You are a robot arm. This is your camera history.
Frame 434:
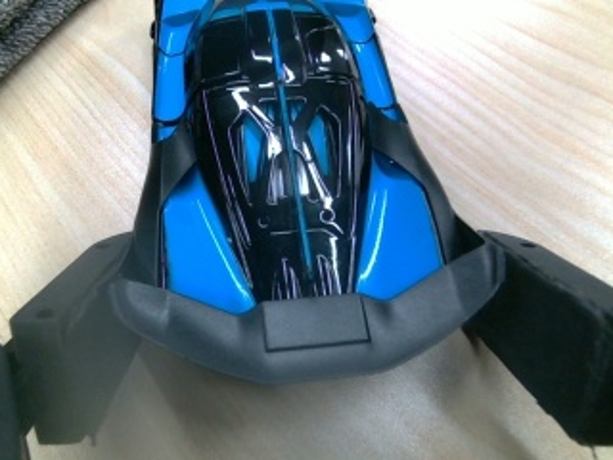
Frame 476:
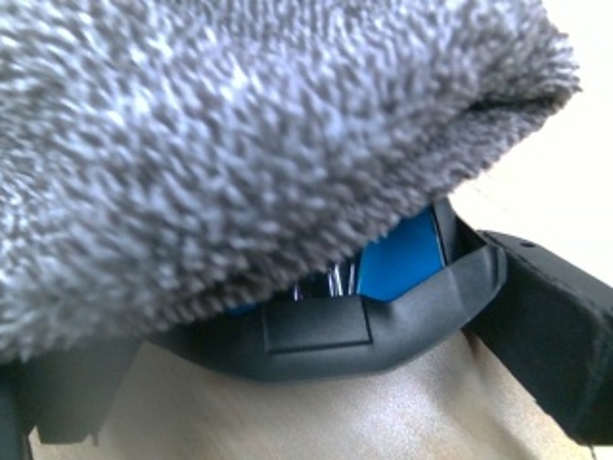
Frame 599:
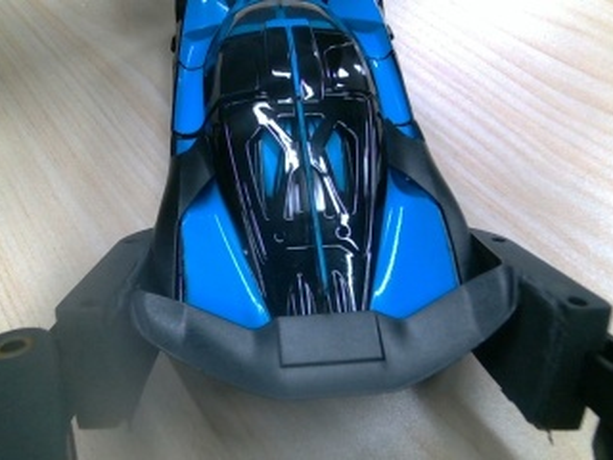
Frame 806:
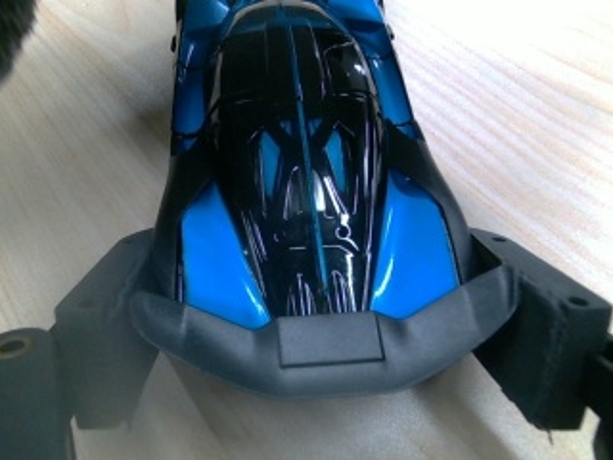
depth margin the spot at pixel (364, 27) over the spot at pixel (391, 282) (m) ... 0.043
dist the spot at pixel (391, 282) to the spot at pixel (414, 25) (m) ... 0.128
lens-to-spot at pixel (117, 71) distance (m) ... 0.146
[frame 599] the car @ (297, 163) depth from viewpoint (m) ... 0.090
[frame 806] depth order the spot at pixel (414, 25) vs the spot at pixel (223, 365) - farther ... spot at pixel (414, 25)
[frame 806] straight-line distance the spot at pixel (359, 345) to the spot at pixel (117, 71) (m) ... 0.133
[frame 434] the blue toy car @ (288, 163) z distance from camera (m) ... 0.087
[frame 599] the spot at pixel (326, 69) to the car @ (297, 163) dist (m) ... 0.027
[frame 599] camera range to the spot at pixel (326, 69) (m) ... 0.100
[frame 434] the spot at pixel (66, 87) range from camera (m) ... 0.136
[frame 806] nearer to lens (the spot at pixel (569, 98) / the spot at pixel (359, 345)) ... spot at pixel (359, 345)
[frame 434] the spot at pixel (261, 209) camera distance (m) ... 0.084
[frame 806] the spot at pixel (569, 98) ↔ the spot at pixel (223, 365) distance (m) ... 0.151
